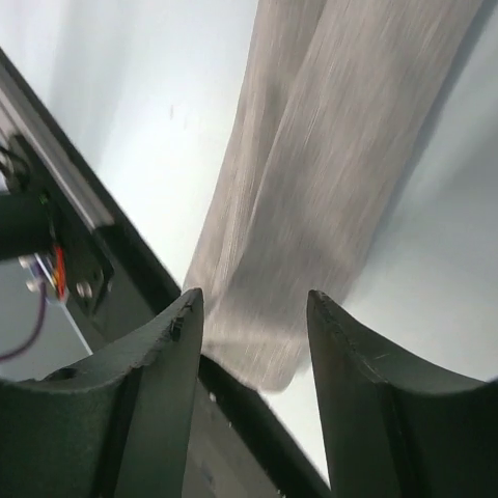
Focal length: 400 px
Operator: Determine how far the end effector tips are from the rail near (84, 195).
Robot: 26 cm
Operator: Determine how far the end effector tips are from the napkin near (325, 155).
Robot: 7 cm
